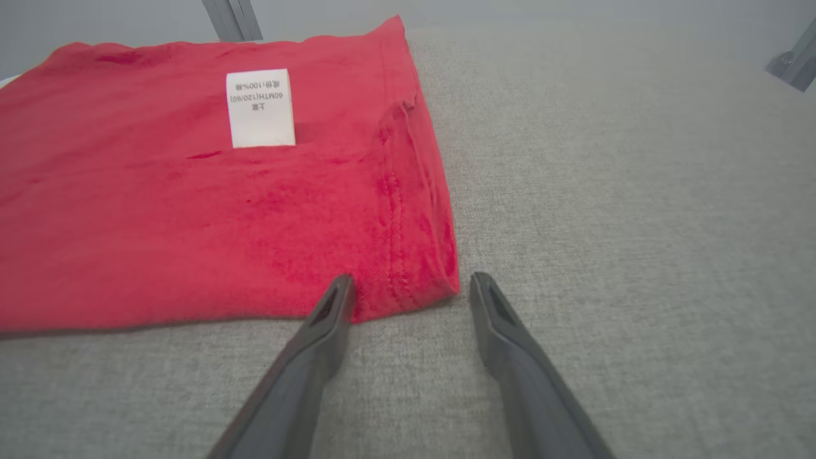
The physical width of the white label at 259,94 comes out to 27 mm.
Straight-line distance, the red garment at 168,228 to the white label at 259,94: 66 mm.
